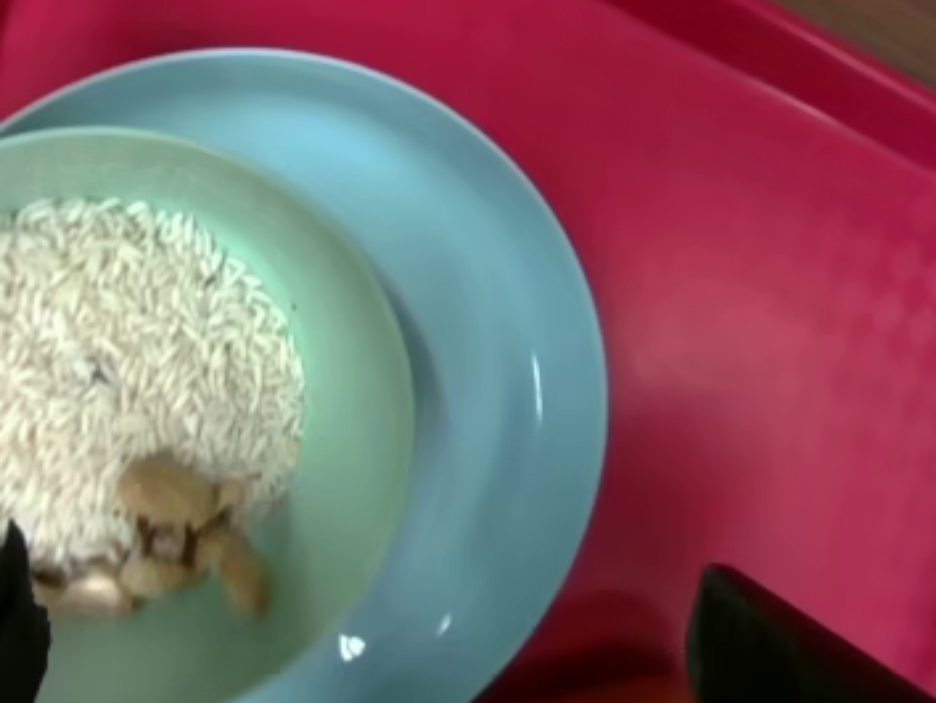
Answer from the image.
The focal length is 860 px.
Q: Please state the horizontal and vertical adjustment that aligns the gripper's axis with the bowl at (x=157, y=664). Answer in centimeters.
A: 4.4 centimeters left; 7.5 centimeters down.
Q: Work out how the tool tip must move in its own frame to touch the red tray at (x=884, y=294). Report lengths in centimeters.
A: 17.0 centimeters right; 4.8 centimeters down; 18.3 centimeters forward.
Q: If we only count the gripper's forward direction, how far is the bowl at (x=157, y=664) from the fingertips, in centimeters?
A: About 5.8 centimeters.
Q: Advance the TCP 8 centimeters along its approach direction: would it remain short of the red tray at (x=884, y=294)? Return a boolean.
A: True
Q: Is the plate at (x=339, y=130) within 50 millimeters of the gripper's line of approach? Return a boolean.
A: True
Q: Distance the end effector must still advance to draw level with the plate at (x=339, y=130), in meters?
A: About 0.135 meters.
